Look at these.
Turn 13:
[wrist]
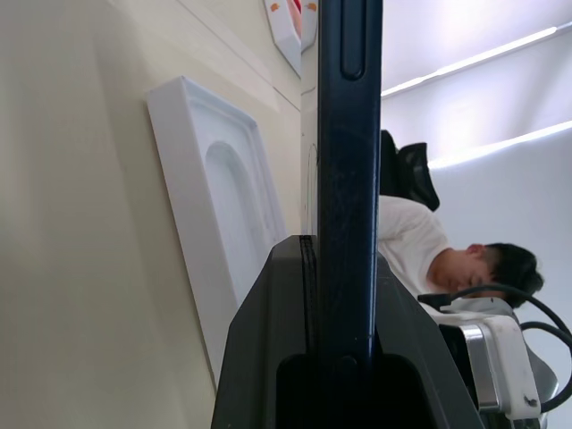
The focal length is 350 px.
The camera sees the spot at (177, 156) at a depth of 16.9 cm.
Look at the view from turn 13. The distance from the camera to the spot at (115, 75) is 15.9 cm.
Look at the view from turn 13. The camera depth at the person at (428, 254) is 102.0 cm.
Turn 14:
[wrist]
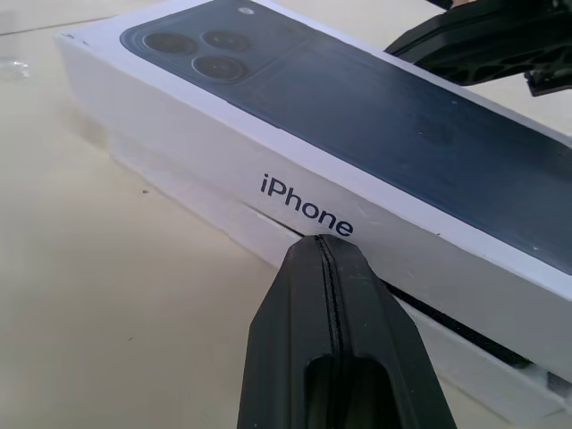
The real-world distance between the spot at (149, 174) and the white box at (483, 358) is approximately 12.6 cm.
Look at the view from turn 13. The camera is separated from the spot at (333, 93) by 6.0 cm.
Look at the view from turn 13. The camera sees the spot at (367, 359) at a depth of 6.0 cm.
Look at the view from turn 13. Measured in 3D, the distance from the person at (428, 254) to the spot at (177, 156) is 98.1 cm.
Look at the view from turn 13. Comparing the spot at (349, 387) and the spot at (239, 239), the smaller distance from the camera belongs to the spot at (349, 387).
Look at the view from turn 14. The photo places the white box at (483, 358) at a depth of 9.7 cm.
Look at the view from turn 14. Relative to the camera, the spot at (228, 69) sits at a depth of 11.3 cm.
